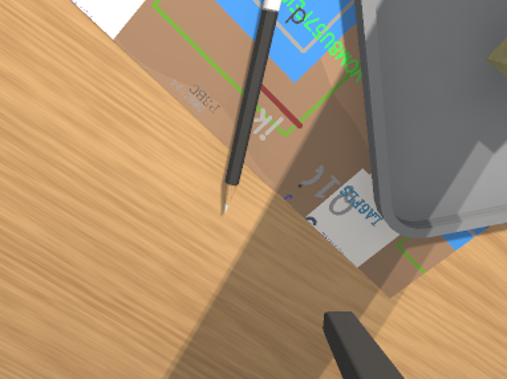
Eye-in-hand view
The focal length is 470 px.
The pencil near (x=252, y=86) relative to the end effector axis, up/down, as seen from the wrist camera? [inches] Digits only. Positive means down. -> -1.1
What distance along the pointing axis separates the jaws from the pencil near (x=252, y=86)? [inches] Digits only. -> 8.0
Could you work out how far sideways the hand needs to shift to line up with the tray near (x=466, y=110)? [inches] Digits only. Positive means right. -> 7.1
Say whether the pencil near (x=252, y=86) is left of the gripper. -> no
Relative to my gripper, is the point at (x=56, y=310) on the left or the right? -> left
